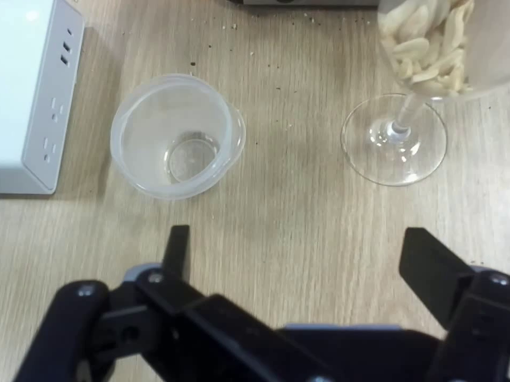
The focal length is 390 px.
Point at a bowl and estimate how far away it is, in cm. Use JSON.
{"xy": [176, 137], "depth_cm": 33.8}
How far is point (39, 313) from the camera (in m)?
0.325
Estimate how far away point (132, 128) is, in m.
0.300
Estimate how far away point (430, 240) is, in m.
0.142
